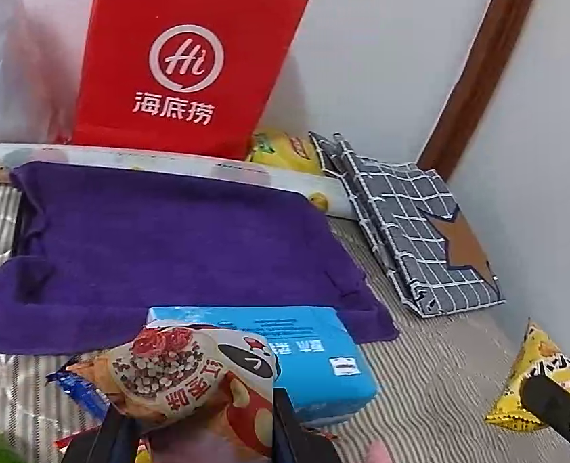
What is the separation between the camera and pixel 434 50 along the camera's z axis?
70.8cm

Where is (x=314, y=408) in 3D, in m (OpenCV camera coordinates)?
(0.022, 0.114, 0.256)

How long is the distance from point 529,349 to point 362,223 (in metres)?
0.38

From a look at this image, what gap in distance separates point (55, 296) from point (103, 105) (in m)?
0.25

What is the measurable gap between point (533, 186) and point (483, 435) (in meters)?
0.47

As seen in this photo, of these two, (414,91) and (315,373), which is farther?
(414,91)

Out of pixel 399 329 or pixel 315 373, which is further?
pixel 399 329

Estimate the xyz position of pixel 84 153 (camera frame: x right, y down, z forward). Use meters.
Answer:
(-0.208, -0.089, 0.403)

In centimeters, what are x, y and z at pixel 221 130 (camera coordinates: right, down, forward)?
(-7.5, -12.8, 51.0)

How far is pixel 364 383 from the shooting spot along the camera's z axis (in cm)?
28.3

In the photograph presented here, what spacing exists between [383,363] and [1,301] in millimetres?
346

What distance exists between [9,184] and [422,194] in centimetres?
62.2

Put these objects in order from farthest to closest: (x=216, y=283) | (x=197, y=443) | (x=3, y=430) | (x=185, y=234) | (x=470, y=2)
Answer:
(x=470, y=2)
(x=185, y=234)
(x=216, y=283)
(x=3, y=430)
(x=197, y=443)

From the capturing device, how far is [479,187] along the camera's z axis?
2.522 ft

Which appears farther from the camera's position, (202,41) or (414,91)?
(414,91)

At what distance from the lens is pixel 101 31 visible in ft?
1.25

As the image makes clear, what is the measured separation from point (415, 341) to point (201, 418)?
40.5cm

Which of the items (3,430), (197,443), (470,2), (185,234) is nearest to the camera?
(197,443)

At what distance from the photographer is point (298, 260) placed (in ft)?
1.52

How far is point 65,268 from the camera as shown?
0.32 metres

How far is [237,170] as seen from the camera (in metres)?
0.50

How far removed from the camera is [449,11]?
26.13 inches

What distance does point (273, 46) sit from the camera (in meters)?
0.46
